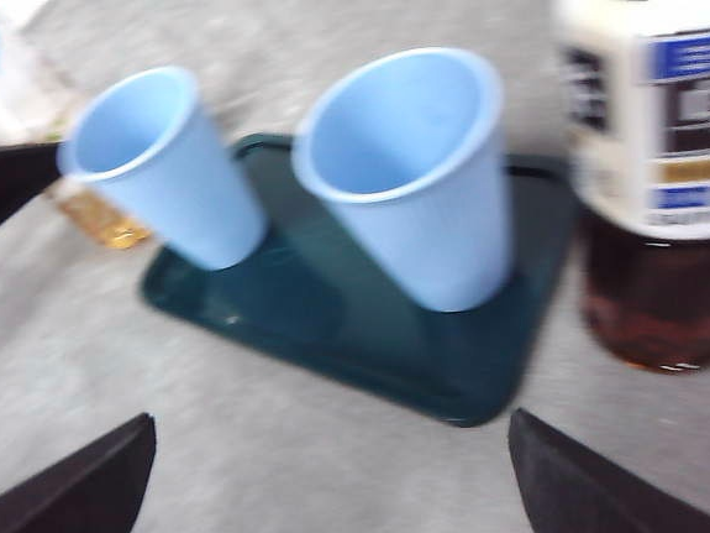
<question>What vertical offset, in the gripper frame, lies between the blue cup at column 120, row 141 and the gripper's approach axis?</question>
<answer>up by 1.4in</answer>
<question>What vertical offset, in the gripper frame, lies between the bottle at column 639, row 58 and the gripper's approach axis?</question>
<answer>up by 3.0in</answer>
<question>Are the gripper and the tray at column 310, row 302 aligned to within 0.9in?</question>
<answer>nope</answer>
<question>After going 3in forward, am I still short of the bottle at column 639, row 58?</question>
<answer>nope</answer>
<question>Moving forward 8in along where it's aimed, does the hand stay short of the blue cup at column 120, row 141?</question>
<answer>yep</answer>
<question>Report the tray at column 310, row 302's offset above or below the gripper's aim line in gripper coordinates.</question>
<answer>down by 2.1in</answer>
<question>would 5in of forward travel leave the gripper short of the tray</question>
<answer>yep</answer>
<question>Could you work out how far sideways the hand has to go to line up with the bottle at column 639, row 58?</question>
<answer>right by 2.6in</answer>
